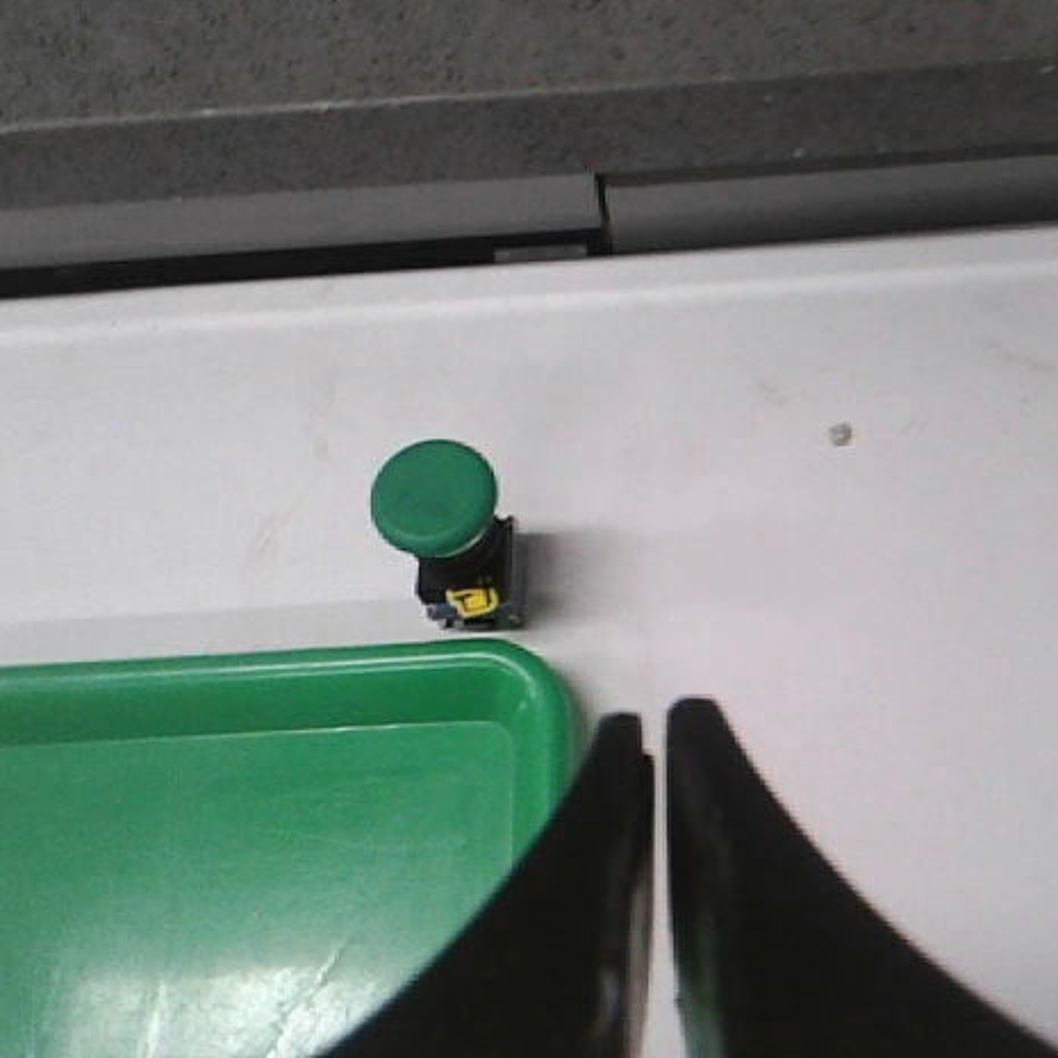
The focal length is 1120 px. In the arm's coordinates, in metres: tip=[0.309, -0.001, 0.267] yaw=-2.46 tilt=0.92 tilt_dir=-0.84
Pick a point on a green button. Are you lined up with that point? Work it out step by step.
Green button: pixel (435, 494)
Spot straight below the gripper: (737, 1054)
Error right in the picture ~ -0.081 m
Error up in the picture ~ 0.140 m
Picture right, in the arm's axes = (cos(yaw), sin(yaw)) = (cos(-2.46), sin(-2.46)) = (-0.777, -0.630)
Picture up, in the arm's axes = (-sin(yaw), cos(yaw)) = (0.630, -0.777)
Move = error right * picture right + error up * picture up = -0.081 * (-0.777, -0.630) + 0.140 * (0.630, -0.777) = (0.151, -0.058) m
Goal = tip + move = (0.309, -0.001) + (0.151, -0.058) = (0.460, -0.059) m
Distance to move = sqrt(0.151**2 + (-0.058)**2) = 0.162 m
Lined up (within 0.02 m)? 0.162 >= 0.02, so no
